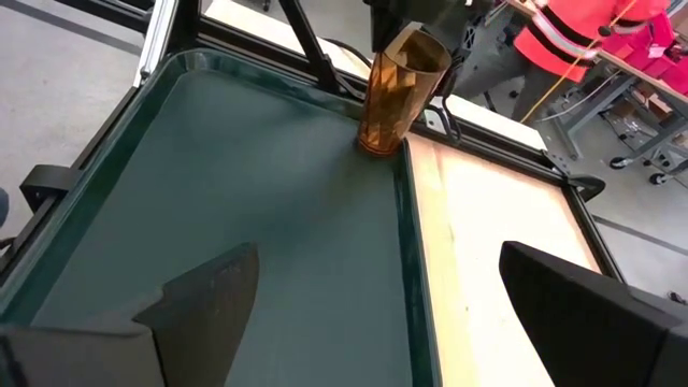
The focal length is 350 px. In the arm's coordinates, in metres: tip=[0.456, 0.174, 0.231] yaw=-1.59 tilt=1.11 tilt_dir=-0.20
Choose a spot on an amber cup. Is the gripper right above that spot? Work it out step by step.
Amber cup: pixel (397, 91)
Where the gripper would land: below the image
Offset right in the image ≈ 0.095 m
Offset up in the image ≈ 0.311 m
Image right, in the arm's axes = (cos(yaw), sin(yaw)) = (cos(-1.59), sin(-1.59)) = (-0.019, -1.000)
Image up, in the arm's axes = (-sin(yaw), cos(yaw)) = (1.000, -0.019)
Move = offset right × image right + offset up × image up = 0.095 × (-0.019, -1.000) + 0.311 × (1.000, -0.019) = (0.309, -0.101) m
Goal = tip + move = (0.456, 0.174) + (0.309, -0.101) = (0.765, 0.073) m
Length of the move = √(0.309² + (-0.101)²) = 0.325 m
Lined up (within 0.02 m)? 0.325 ≥ 0.02, so no
